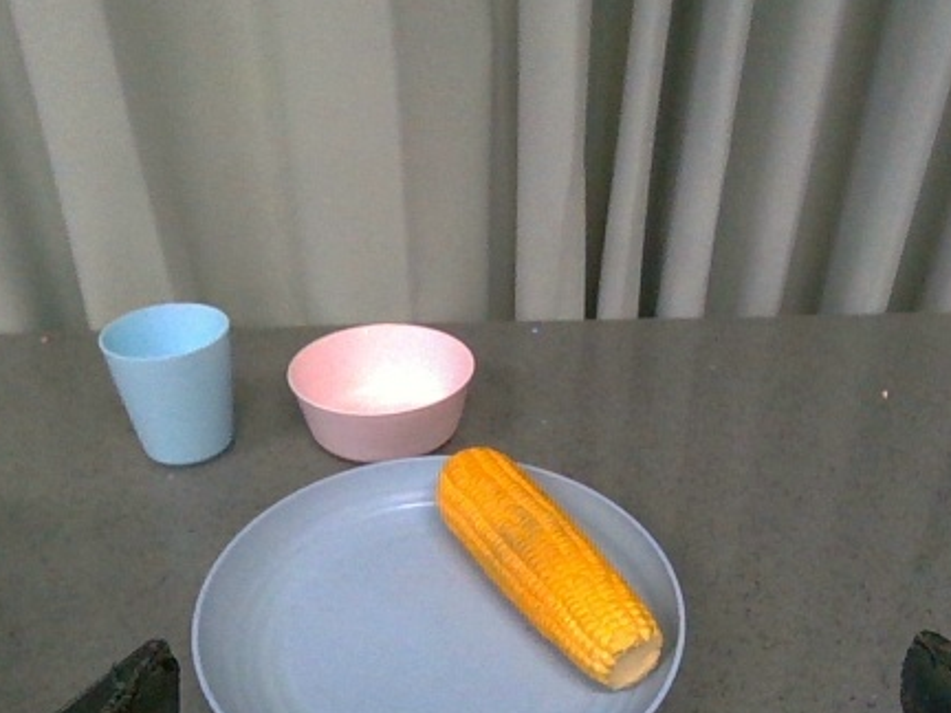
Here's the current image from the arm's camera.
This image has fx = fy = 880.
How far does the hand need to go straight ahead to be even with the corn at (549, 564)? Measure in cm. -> 25.2 cm
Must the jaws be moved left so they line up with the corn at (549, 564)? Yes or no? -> No
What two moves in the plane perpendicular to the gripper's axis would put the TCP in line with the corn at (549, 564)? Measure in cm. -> Right 3.0 cm, down 17.3 cm
